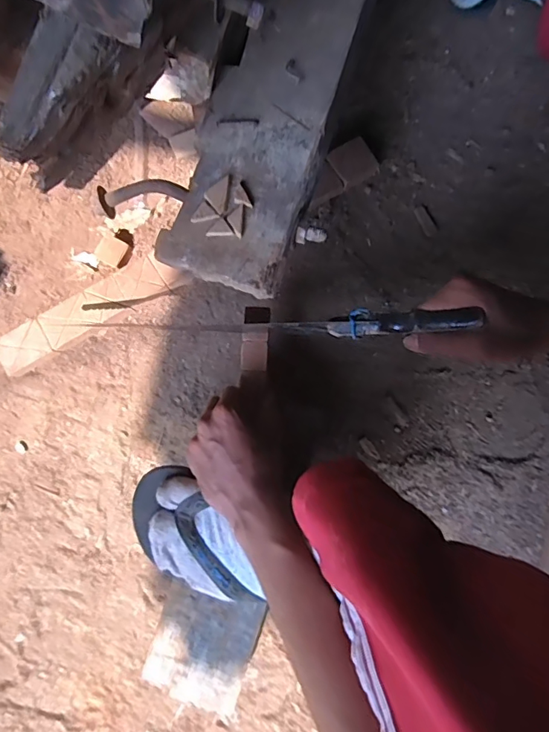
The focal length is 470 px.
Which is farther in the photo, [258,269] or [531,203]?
[531,203]

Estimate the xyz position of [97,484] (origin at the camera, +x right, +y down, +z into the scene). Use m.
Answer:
(-0.232, 0.148, 0.636)

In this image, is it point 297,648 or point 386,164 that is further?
point 386,164

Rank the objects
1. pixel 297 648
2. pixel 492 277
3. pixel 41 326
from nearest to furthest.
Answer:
pixel 297 648 → pixel 41 326 → pixel 492 277

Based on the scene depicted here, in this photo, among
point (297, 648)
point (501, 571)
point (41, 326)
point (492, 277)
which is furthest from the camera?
point (492, 277)

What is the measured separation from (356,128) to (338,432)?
1.412 feet

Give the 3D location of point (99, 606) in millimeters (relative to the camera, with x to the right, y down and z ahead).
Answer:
(-218, 289, 623)

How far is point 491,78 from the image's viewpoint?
673mm

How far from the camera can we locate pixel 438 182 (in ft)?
2.183

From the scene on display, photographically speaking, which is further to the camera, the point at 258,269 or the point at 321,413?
the point at 321,413

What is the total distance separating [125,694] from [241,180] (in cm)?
61.2

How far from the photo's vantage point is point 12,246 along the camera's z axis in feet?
2.104

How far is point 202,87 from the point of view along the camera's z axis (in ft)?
1.293

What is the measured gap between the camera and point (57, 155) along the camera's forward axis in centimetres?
28.4

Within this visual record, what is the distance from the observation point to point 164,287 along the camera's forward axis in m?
0.617

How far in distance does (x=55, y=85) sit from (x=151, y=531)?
419 millimetres

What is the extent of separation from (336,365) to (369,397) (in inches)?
2.35

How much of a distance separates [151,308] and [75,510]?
0.908 ft

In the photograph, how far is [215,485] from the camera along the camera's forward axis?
46.6cm

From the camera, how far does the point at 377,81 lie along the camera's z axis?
65.2 centimetres

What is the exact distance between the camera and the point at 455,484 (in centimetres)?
63.5

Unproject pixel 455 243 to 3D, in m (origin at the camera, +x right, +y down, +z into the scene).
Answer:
(0.255, -0.177, 0.659)

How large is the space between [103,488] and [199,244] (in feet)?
1.281
